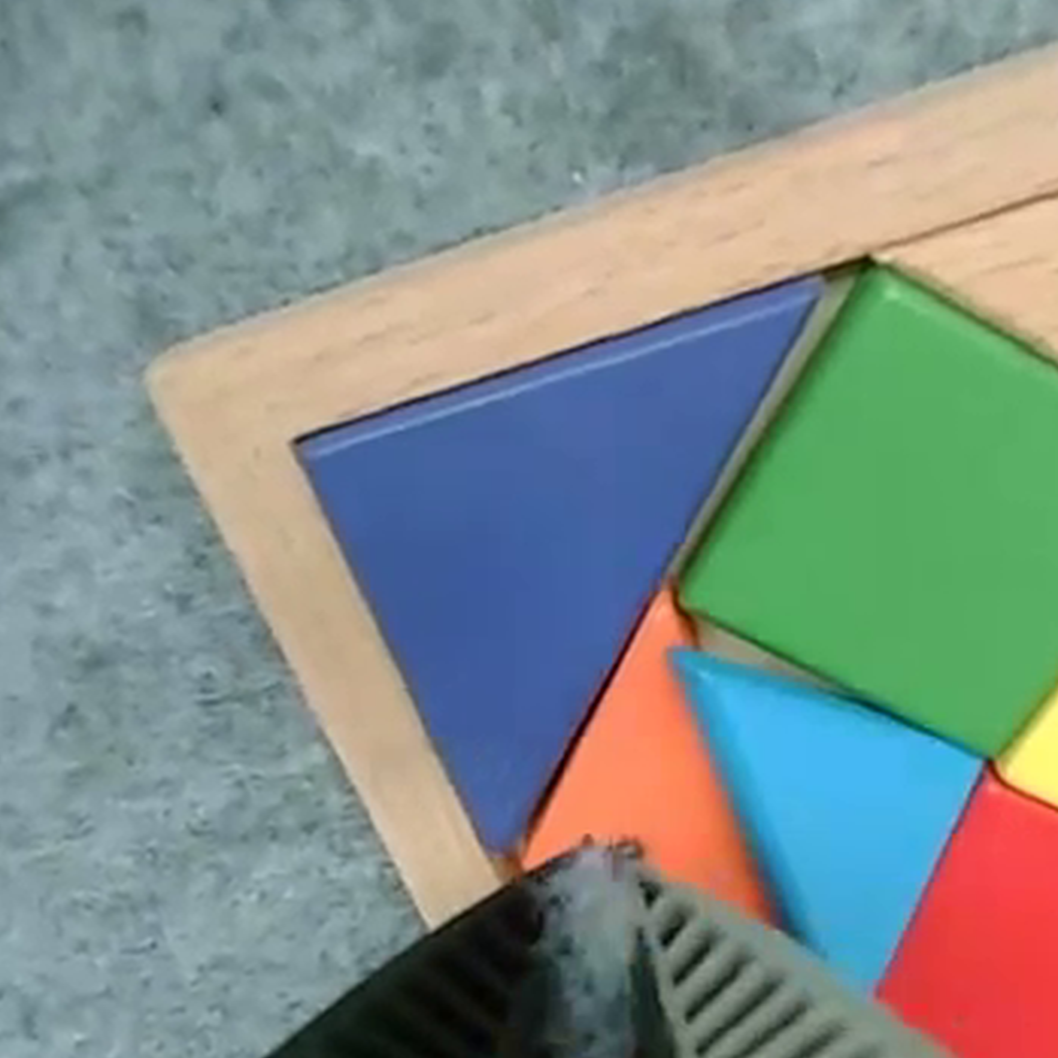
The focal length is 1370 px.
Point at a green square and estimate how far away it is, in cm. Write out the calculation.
Position in the image: (950, 510)
Endpoints: (856, 690), (1042, 359)
Apparent span = sqrt((1042 - 856)^2 + (690 - 359)^2) = 380 px
Real span ≈ 3.4 cm
Distance from the camera = focal length * real span / apparent span = 1370 * 3.4 / 380 = 12.3 cm
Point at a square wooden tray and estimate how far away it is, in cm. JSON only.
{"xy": [447, 295], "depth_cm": 11.4}
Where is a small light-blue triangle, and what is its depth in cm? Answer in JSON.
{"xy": [829, 798], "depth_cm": 13.6}
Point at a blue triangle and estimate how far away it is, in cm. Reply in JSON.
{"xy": [529, 541], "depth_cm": 12.5}
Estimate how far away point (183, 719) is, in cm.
14.6
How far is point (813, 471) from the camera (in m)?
0.119
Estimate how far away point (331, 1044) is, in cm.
10.1
